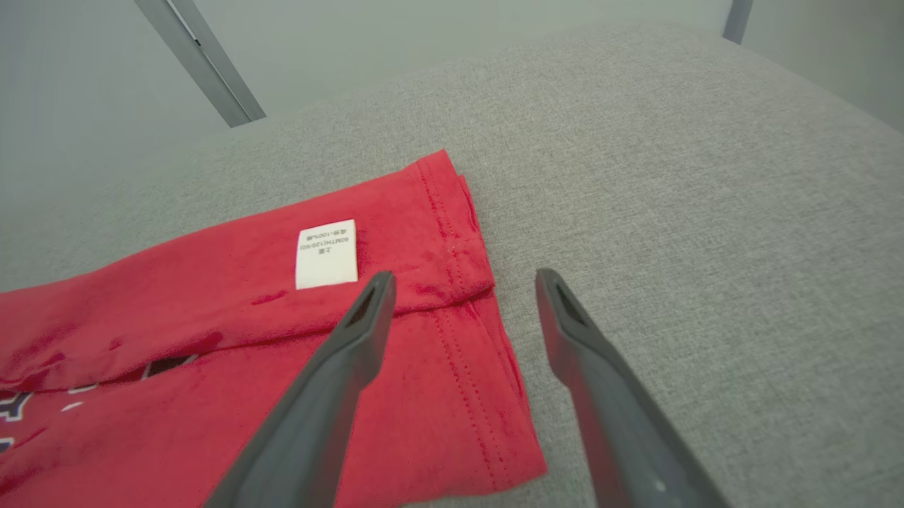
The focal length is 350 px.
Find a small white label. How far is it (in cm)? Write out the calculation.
Pixel: (325, 254)
Edges: (295, 258), (357, 250)
Span in the image = sqrt((357 - 295)^2 + (258 - 250)^2) = 63 px
Physical span: about 2.7 cm
Distance from the camera = focal length * physical span / span in the image = 350 * 2.7 / 63 = 15.0 cm
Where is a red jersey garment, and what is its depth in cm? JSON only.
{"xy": [141, 318], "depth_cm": 16.0}
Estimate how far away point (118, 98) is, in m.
0.575
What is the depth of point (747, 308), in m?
0.132
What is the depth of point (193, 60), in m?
0.560
